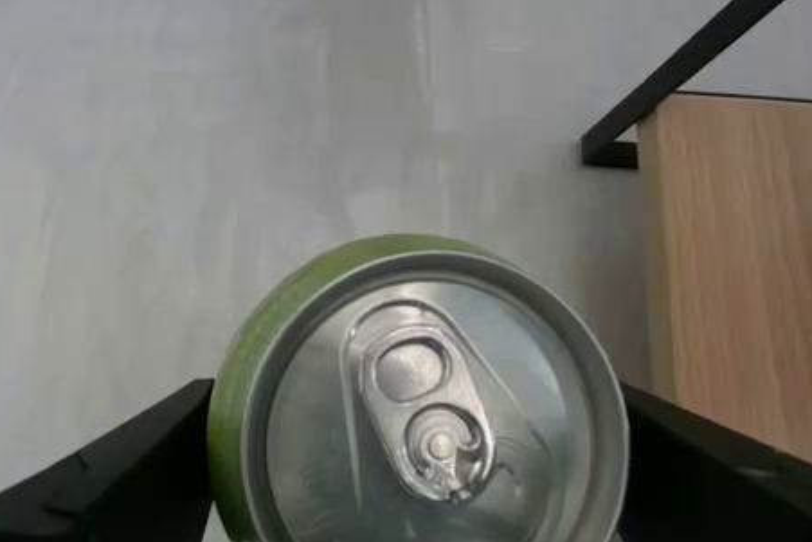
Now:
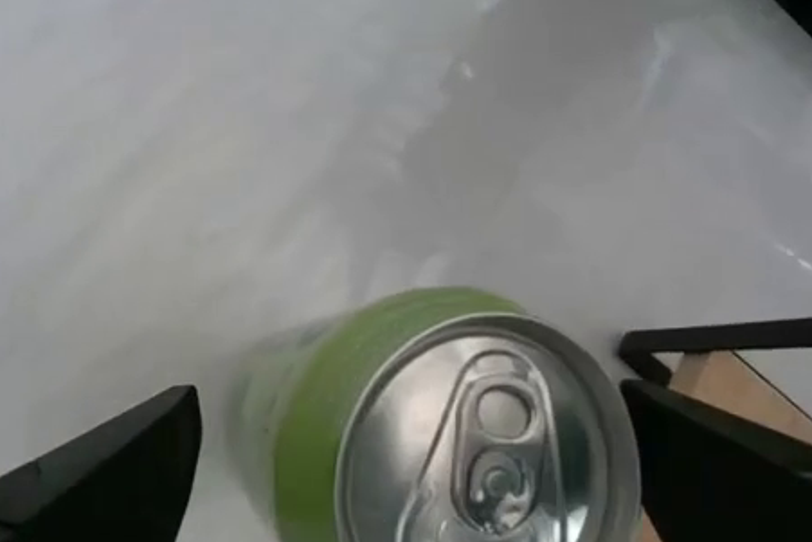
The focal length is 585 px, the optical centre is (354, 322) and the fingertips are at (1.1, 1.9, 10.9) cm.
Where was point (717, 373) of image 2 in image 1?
[675, 119]
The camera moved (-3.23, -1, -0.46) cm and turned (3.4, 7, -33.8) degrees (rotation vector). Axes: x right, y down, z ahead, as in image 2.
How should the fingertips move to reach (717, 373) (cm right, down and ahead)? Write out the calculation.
Match in image 1: (675, 119)
Lens distortion: small
Corrected for the turn = (675, 119) rotated by (-3.4, -7, 33.8) degrees = (632, 343)
Disparity in x = 632 - 717 = -85 px
Pixels from centre = 632 - 354 = 278 px
Depth = (focal length · move right - pixels from centre · move ahead) / disparity = (585 · (-3.23) - 278 · (-0.46)) / (-85) = (-1889.55 - (-127.88)) / (-85) = -1761.67 / (-85) = 20.7 cm
Right of the camera ≈ 13.0 cm
Down from the camera ≈ 1.8 cm
Offset = (right, down, depth) - fingertips = (13.0, 1.8, 20.7) - (1.1, 1.9, 10.9) = (11.9, -0.1, 9.8) cm
Between the fingers? no
